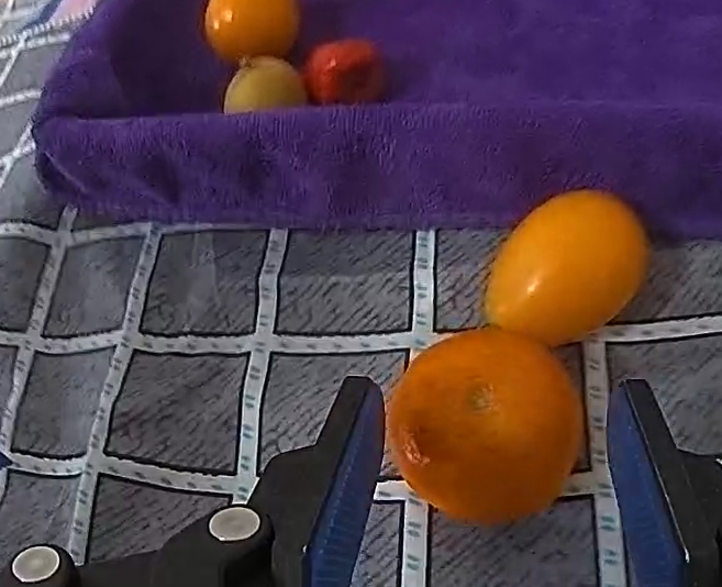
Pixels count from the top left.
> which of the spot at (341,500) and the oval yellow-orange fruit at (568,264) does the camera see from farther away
the oval yellow-orange fruit at (568,264)
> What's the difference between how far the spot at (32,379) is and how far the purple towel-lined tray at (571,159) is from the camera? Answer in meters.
around 0.037 meters
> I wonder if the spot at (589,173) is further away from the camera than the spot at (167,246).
no
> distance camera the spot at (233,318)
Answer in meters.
around 0.182 meters
